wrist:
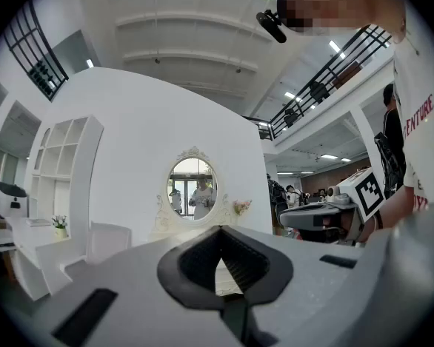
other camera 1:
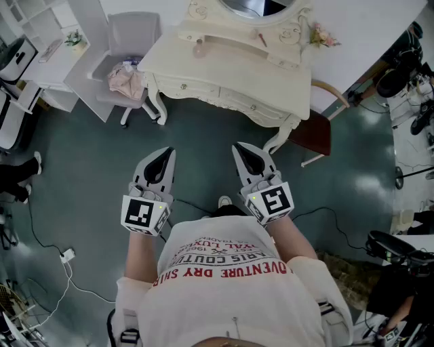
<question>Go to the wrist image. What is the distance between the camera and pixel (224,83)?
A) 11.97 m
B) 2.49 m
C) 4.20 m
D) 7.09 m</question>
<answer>C</answer>
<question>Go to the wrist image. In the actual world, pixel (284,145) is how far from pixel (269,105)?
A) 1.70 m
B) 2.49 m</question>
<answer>B</answer>
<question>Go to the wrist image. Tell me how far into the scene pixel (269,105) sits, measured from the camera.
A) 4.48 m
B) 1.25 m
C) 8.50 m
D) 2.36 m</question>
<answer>A</answer>
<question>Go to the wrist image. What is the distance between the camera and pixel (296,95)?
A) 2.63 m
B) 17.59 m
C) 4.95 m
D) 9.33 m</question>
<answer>A</answer>
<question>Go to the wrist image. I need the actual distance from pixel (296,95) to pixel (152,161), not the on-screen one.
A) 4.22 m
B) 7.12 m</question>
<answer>A</answer>
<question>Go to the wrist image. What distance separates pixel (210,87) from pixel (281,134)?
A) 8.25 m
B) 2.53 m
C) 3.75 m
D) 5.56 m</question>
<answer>C</answer>
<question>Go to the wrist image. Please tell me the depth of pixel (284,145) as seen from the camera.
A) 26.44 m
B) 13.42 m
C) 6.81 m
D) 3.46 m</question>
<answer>D</answer>
